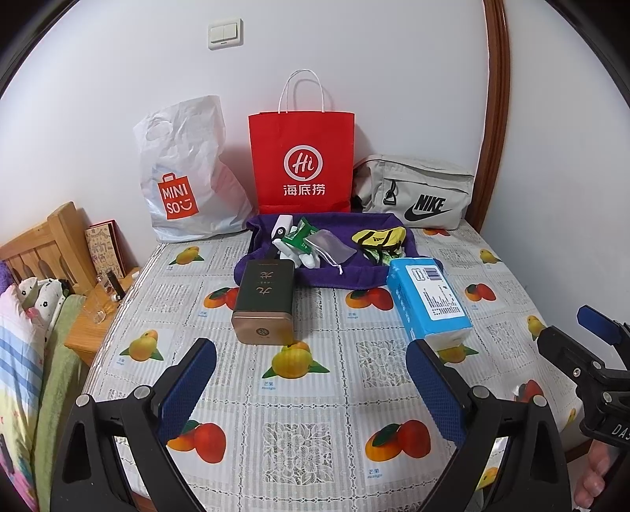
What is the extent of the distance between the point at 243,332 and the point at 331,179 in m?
0.388

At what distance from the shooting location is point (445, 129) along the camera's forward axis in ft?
1.821

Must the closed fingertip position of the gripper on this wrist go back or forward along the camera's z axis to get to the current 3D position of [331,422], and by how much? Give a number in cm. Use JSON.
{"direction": "forward", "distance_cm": 11.9}

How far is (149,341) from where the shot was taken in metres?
0.320

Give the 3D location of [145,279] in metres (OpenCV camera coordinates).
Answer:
(-0.358, 0.012, 0.434)

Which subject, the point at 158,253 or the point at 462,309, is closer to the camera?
the point at 462,309

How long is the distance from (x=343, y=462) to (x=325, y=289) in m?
0.281

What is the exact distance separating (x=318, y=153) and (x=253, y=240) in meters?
0.236

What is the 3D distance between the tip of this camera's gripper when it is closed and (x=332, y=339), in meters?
0.226

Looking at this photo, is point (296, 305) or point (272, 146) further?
point (272, 146)

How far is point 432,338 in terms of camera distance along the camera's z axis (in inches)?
11.33

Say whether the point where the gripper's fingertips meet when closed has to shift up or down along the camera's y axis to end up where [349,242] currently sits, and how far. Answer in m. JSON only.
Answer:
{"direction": "up", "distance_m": 0.104}

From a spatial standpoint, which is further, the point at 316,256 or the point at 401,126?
the point at 401,126

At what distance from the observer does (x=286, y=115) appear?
0.427 metres

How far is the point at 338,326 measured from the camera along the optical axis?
0.362m

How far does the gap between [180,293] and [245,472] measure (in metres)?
0.330

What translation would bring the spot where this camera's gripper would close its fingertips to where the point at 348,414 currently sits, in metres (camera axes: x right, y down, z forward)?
(0.046, 0.137, 0.126)

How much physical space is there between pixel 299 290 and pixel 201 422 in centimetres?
26.6

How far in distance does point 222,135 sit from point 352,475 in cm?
61.0

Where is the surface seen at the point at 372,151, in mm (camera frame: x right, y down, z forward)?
(173, -342, 604)

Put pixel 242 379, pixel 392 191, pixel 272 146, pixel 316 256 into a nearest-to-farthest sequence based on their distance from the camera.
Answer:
pixel 242 379
pixel 316 256
pixel 272 146
pixel 392 191

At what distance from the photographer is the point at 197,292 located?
0.411 metres

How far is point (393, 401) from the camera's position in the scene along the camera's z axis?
266 millimetres

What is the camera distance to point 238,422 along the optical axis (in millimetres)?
244

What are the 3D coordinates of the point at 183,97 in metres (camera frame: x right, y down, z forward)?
(-0.337, -0.467, 0.445)

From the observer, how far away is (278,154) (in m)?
0.483

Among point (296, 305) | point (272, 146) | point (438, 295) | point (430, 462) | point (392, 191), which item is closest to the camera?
point (430, 462)
